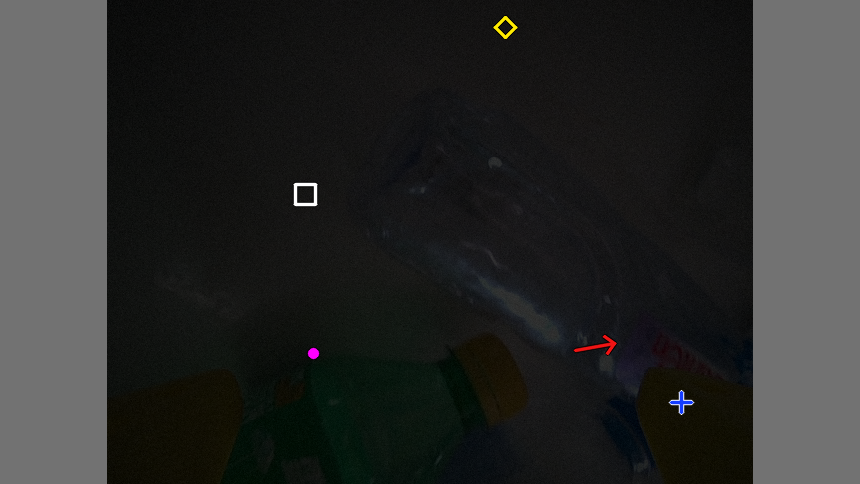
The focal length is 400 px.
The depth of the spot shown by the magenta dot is 15.1 cm.
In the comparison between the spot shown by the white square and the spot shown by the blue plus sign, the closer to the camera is the spot shown by the blue plus sign.
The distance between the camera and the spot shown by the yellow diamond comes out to 13.6 cm.
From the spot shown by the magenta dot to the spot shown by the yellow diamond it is 13.7 cm.
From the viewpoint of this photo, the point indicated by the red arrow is 12.3 cm away.
